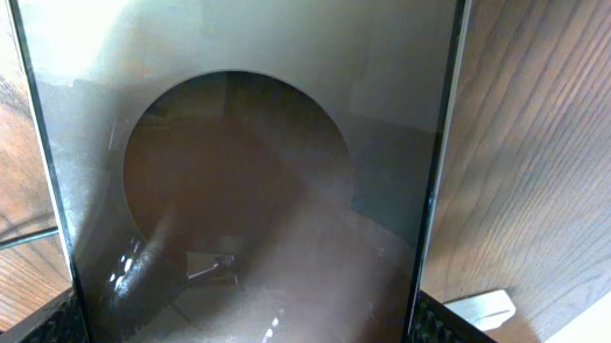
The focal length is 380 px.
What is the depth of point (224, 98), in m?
0.070
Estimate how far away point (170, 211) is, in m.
0.077
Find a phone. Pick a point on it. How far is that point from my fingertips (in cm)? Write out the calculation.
Where the fingertips would meet: at (252, 310), depth ≈ 9.5 cm
Phone: at (244, 86), depth ≈ 6.9 cm
Ahead = object depth - fingertip depth = 6.9 - 9.5 = -2.6 cm
Right of the fingertips ≈ -0.1 cm
Down from the fingertips ≈ -5.0 cm
Total distance = √(ahead² + right² + down²) = √((-2.6)² + (-0.1)² + (-5.0)²) = 5.6 cm
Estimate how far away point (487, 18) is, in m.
0.175
